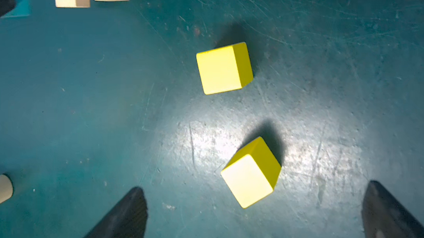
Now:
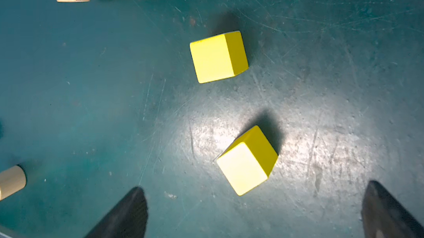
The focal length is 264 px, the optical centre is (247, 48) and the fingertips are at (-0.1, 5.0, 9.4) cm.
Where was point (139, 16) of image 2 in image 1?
[142, 24]
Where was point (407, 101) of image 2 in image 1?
[411, 115]
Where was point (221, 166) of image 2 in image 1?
[225, 177]
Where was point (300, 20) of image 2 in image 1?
[306, 33]
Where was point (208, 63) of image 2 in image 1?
[215, 74]
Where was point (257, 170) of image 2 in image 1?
[263, 182]
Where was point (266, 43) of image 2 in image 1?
[272, 55]
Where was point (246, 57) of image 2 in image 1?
[252, 68]
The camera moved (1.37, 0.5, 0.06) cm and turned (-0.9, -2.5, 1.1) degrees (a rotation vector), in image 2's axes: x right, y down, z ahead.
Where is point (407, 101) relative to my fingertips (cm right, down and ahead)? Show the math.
Same point in image 1: (411, 115)
Lens distortion: small
Without the rotation = (411, 115) rotated by (0.9, 2.5, -1.1) degrees = (428, 109)
Shift in x = 428 - 407 = 21 px
Pixels from centre = 428 - 247 = 181 px
Depth = (focal length * move right - pixels from centre * move ahead) / shift = (264 * 1.37 - 181 * 0.06) / 21 = (361.68 - 10.86) / 21 = 350.82 / 21 = 16.7 cm
Right of the camera: about 10.1 cm
Down from the camera: about 3.2 cm
From the fingertips = (right, down, depth) - fingertips = (10.1, 3.2, 16.7) - (-0.1, 5.0, 9.4) = (10.2, -1.8, 7.3) cm
Is that point where the fingertips would close? no
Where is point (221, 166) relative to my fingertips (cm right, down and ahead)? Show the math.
Same point in image 1: (225, 177)
Lens distortion: small
Without the rotation = (225, 177) rotated by (0.9, 2.5, -1.1) degrees = (239, 172)
Shift in x = 239 - 221 = 18 px
Pixels from centre = 239 - 247 = -8 px
Depth = (focal length * move right - pixels from centre * move ahead) / shift = (264 * 1.37 - (-8) * 0.06) / 18 = (361.68 - (-0.48)) / 18 = 362.16 / 18 = 20.1 cm
Right of the camera: about -2.0 cm
Down from the camera: about 8.4 cm
From the fingertips = (right, down, depth) - fingertips = (-2.0, 8.4, 20.1) - (-0.1, 5.0, 9.4) = (-1.9, 3.4, 10.7) cm
Is that point where the fingertips would close? no
